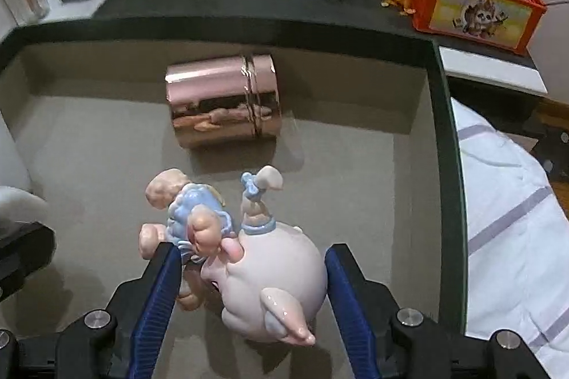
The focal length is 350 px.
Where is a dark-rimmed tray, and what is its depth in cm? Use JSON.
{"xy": [449, 144], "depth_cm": 12.1}
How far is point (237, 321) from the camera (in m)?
0.096
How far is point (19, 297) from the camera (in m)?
0.149
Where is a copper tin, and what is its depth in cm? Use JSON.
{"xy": [223, 104], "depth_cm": 16.1}
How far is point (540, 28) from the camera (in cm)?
78.0
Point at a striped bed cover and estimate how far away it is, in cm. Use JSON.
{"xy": [521, 230], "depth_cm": 14.5}
